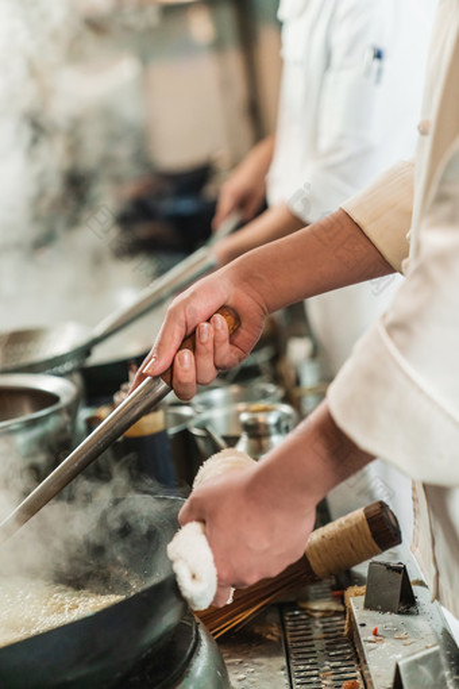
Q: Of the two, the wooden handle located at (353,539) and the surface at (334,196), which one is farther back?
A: The surface at (334,196) is further.
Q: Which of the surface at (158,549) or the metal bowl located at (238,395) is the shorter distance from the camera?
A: The surface at (158,549) is closest.
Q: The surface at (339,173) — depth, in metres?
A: The depth is 1.912 metres.
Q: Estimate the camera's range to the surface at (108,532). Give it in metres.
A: The depth is 1.231 metres.
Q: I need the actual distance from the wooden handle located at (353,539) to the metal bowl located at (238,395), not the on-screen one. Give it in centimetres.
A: About 55.6 centimetres apart.
